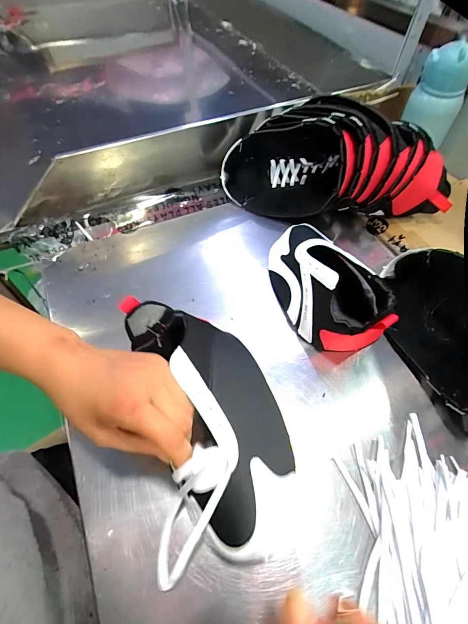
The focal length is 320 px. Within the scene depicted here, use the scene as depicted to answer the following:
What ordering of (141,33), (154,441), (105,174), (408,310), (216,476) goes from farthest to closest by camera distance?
(141,33) > (105,174) > (408,310) > (216,476) > (154,441)

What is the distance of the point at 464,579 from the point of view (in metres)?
0.248

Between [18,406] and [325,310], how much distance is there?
49.6 cm

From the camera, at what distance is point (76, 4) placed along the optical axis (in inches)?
47.65

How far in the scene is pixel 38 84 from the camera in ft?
4.582

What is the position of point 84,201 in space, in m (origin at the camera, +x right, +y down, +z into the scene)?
(-0.235, -0.174, 0.505)

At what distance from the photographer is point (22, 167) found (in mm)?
597

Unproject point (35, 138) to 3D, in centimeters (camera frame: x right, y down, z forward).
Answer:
(-40.0, -34.9, 64.7)

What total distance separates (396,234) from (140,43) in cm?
155.0

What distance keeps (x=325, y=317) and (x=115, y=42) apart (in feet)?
5.697

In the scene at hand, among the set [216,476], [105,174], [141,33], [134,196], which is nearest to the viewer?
[216,476]

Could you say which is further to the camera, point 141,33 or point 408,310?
point 141,33

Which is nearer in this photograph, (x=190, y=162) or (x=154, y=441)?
(x=154, y=441)

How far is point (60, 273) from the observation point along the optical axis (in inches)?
18.14

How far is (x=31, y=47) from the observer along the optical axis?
4.224 feet

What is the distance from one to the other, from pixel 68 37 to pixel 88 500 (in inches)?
68.34

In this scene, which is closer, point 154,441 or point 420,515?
point 154,441

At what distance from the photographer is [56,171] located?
44.4cm

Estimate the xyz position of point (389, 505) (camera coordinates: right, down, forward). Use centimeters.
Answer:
(13.9, 17.4, 28.7)

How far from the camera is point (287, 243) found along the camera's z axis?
1.510 ft

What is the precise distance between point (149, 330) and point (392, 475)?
0.897ft

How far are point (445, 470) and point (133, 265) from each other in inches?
17.77

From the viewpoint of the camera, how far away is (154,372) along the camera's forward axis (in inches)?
10.03
